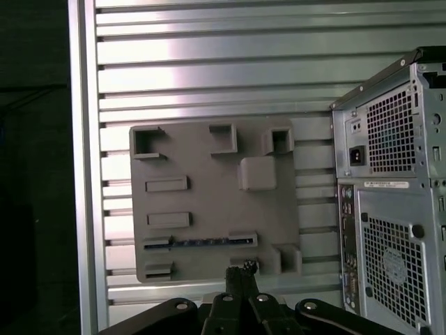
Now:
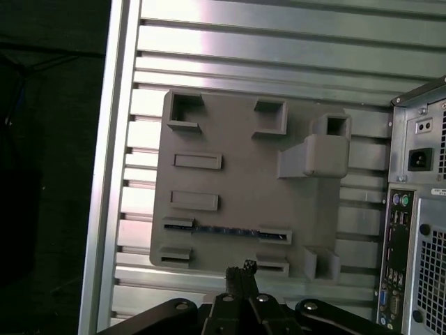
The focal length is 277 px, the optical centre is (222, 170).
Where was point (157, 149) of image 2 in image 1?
[129, 179]
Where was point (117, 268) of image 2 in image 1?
[109, 290]
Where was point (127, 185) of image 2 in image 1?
[108, 214]
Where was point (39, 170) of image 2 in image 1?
[30, 204]
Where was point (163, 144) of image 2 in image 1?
[133, 175]
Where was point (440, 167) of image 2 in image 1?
[371, 161]
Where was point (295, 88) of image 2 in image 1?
[244, 107]
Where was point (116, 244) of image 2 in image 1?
[106, 269]
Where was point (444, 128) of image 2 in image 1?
[369, 128]
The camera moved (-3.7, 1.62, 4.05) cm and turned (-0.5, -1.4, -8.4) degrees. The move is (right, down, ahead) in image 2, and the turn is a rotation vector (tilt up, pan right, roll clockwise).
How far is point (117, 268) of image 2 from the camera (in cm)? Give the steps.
In image 1: (109, 290)
Lens distortion: small
Corrected for the turn = (109, 290) rotated by (0.5, 1.4, 8.4) degrees = (101, 269)
Shift in x = 101 - 117 = -16 px
Pixels from centre = 101 - 222 = -121 px
Depth = (focal length · move right - pixels from centre · move ahead) / shift = (277 · (-3.7) - (-121) · 4.05) / (-16) = (-1024.9 - (-490.05)) / (-16) = -534.85 / (-16) = 33.4 cm
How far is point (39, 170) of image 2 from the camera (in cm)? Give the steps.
In image 1: (30, 204)
Lens distortion: small
Corrected for the turn = (30, 204) rotated by (0.5, 1.4, 8.4) degrees = (37, 174)
Shift in y = 174 - 170 = 4 px, too small to triangulate
Estimated depth ≈ 115.4 cm
